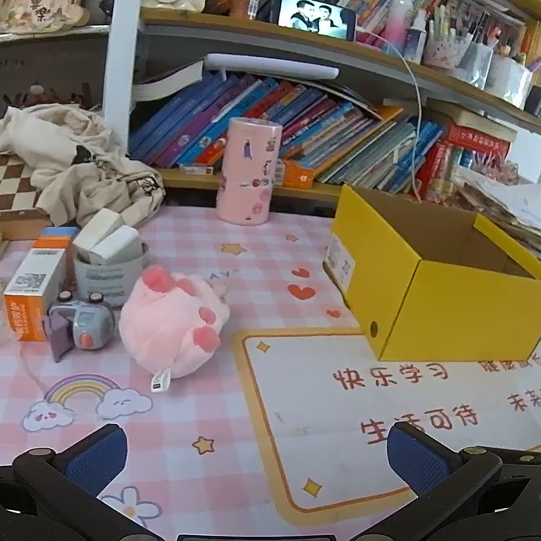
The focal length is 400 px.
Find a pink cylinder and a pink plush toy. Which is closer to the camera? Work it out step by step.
Pink cylinder: pixel (252, 145), depth ≈ 55.2 cm
Pink plush toy: pixel (174, 316), depth ≈ 30.3 cm
Comparison: 30.3 < 55.2
Closer: pink plush toy
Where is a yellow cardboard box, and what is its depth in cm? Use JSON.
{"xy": [435, 284], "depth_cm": 34.9}
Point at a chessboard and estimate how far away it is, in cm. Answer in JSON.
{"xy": [1, 196], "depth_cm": 46.1}
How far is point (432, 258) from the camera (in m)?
0.579
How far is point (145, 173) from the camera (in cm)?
57.6
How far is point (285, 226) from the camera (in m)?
0.652
